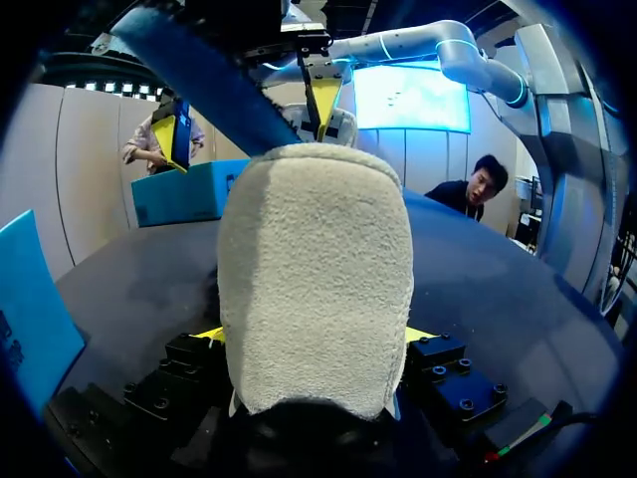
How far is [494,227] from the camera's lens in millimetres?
2045

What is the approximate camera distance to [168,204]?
444mm

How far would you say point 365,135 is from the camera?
6.388ft

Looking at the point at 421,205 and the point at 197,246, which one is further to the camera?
the point at 421,205

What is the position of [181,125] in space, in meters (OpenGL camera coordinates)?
(-0.087, 0.077, -0.100)

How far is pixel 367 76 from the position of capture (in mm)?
1442

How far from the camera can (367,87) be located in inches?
59.06

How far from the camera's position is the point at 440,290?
19.1 centimetres

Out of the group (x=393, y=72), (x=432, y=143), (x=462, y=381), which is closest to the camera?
(x=462, y=381)

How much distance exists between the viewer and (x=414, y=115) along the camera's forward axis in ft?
4.450

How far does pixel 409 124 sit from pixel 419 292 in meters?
1.740

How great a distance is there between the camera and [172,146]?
0.310 feet

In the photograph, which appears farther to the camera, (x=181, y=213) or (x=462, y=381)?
(x=181, y=213)

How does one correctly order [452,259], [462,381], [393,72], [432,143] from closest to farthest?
[462,381]
[452,259]
[393,72]
[432,143]

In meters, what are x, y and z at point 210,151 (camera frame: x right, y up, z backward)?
(-1.419, 1.236, -2.378)

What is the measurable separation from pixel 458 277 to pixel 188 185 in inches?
21.91

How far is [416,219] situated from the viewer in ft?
1.393

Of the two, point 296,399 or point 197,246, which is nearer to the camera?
point 296,399

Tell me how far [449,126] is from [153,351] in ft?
6.184

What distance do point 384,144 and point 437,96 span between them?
0.867 m

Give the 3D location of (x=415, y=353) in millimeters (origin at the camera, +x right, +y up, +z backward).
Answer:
(37, -41, -65)

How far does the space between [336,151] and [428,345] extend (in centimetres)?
7.6

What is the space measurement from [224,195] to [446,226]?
0.530 m
